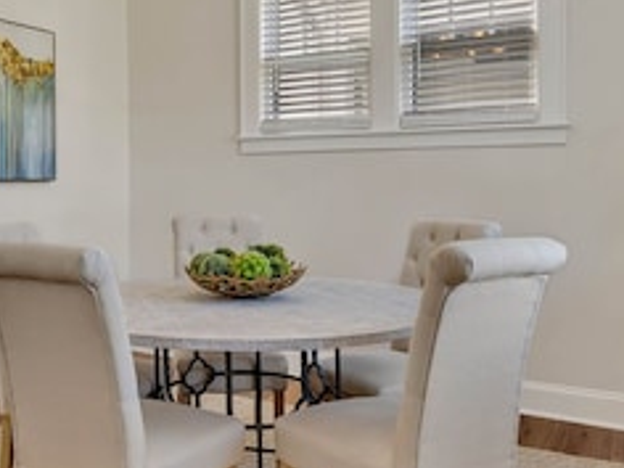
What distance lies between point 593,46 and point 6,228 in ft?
8.79

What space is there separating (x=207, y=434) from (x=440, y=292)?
0.73 metres

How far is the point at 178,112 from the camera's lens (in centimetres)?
457

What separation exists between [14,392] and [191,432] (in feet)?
1.52

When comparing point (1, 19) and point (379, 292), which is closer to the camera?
point (379, 292)

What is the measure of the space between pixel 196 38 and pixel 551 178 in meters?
2.15

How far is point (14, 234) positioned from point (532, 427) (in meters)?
2.43

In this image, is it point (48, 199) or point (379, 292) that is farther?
point (48, 199)

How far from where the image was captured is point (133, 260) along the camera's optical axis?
15.7 ft

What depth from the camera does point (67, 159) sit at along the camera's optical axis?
4.24m

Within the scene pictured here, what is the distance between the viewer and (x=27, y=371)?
1.79m

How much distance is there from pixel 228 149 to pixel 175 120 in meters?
0.42

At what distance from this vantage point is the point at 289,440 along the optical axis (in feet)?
6.75

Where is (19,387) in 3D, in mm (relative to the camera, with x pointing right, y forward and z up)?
(-725, 1817, -377)

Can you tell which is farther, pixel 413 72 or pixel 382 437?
pixel 413 72

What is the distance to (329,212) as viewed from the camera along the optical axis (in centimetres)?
419

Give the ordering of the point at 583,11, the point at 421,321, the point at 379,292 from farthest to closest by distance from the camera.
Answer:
the point at 583,11, the point at 379,292, the point at 421,321

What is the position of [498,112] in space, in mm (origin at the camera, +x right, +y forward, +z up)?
(867, 3820, 592)

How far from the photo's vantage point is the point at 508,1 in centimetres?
378

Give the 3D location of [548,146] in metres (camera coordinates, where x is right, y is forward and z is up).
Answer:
(1.06, 3.72, 0.41)

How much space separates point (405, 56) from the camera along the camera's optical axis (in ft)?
13.2

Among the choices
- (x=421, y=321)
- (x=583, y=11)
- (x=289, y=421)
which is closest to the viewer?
(x=421, y=321)

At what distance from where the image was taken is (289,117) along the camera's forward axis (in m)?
4.32
